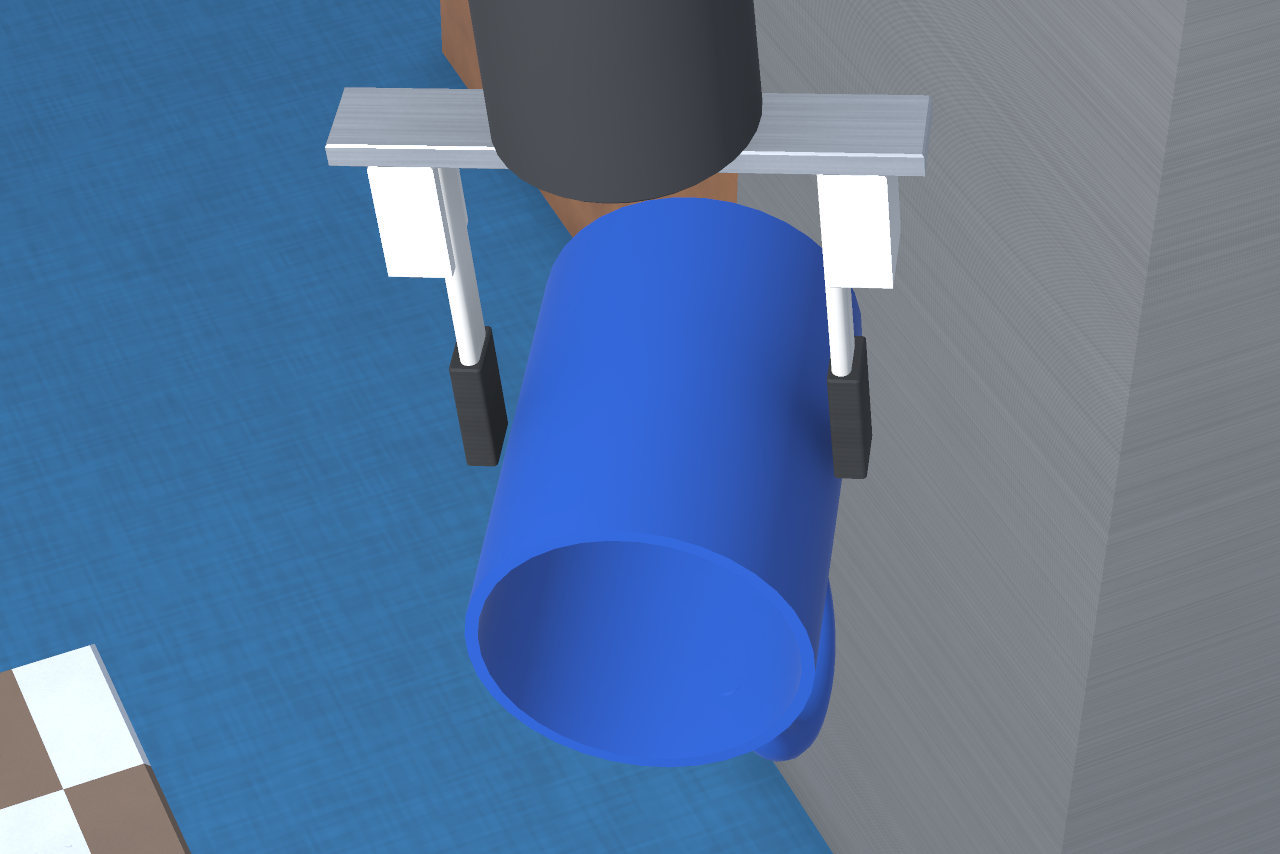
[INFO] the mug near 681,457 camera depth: 69.8 cm.
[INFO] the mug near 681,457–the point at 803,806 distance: 126.4 cm.
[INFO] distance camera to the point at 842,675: 181.6 cm.
